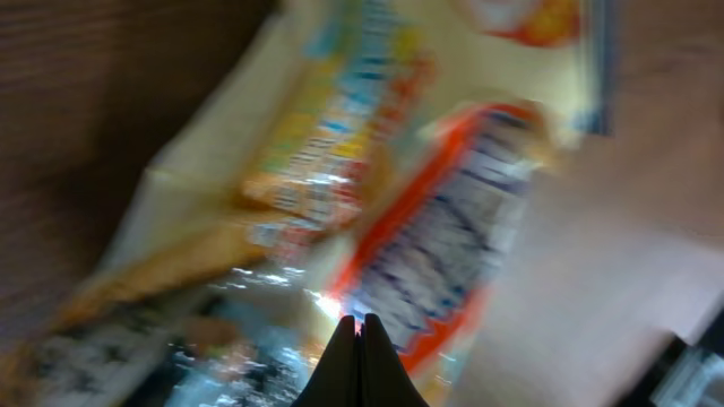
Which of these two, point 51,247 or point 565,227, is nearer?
point 51,247

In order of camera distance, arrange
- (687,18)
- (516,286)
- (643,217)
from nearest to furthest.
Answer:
(516,286) → (687,18) → (643,217)

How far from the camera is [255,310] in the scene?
0.312 ft

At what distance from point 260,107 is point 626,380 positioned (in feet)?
1.435

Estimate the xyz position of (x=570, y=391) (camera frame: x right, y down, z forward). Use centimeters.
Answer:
(16.8, 15.2, 29.4)

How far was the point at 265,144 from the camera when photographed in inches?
4.02

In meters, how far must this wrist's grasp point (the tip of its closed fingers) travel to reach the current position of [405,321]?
0.024

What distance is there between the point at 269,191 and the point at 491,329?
0.551ft

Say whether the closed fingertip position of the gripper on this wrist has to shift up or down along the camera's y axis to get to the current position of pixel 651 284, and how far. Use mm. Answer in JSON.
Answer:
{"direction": "down", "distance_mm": 40}

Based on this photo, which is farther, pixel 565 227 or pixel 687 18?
pixel 687 18

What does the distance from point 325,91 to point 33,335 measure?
104 millimetres

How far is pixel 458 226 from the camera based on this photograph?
0.113 metres

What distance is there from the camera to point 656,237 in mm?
315

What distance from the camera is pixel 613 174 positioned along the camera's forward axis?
0.248 meters

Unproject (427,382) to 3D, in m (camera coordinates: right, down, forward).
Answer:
(0.020, 0.056, 0.114)

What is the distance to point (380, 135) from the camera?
0.377 ft

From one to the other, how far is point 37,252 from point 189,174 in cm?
4.3

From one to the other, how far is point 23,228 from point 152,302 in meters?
0.038

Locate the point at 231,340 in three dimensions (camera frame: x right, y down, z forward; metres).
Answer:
(-0.033, 0.034, 0.092)

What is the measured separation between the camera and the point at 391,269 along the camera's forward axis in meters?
0.113

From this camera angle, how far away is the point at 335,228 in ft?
0.350

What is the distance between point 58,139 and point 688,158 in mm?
421

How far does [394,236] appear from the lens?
4.41 inches

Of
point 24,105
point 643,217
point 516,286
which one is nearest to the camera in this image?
point 24,105

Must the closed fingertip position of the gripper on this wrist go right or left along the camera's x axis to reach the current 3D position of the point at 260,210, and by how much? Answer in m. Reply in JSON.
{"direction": "left", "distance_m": 0.026}

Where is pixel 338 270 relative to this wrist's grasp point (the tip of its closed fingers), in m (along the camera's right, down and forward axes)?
(-0.006, -0.014, 0.011)

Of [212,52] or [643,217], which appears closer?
[212,52]
